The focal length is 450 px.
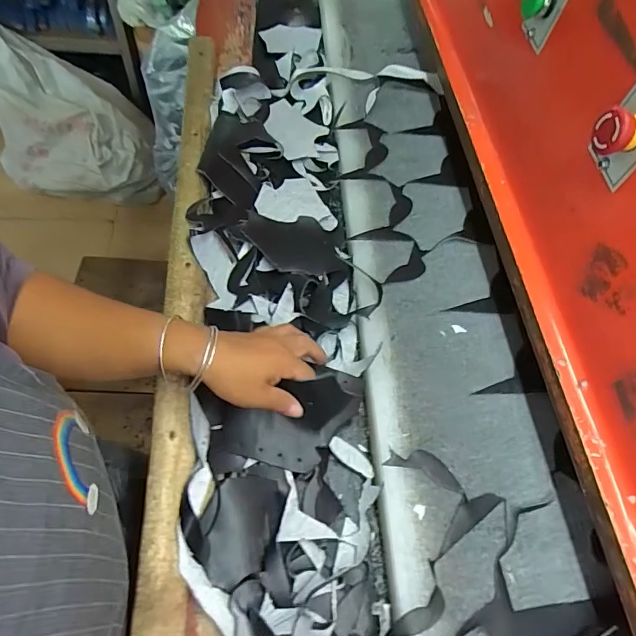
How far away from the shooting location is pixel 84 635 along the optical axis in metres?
0.24

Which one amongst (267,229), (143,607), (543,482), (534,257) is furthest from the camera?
(267,229)

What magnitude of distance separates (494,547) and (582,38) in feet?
2.17

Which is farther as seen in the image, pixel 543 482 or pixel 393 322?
pixel 393 322

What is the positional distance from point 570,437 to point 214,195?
50.0 cm

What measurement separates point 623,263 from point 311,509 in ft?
1.23

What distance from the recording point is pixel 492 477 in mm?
460

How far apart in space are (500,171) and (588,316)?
24.3 cm

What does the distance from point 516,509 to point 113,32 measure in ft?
6.38

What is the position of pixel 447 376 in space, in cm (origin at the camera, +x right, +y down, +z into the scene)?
(14.9, 6.7, 51.3)

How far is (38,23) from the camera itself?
57.67 inches

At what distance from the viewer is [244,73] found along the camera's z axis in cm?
70.8

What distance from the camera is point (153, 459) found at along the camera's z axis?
414 millimetres

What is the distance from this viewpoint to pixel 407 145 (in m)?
0.70

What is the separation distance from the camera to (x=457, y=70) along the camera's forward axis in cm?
80.9

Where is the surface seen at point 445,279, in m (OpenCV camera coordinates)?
(0.166, -0.049, 0.578)

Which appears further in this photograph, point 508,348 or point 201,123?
point 201,123

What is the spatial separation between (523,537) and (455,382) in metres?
0.17

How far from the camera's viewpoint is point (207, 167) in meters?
0.59

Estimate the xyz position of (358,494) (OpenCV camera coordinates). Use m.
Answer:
(0.043, 0.186, 0.469)

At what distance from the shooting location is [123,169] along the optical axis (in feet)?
5.03

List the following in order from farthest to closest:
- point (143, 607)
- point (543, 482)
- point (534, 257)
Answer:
point (534, 257), point (543, 482), point (143, 607)

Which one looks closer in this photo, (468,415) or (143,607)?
(143,607)
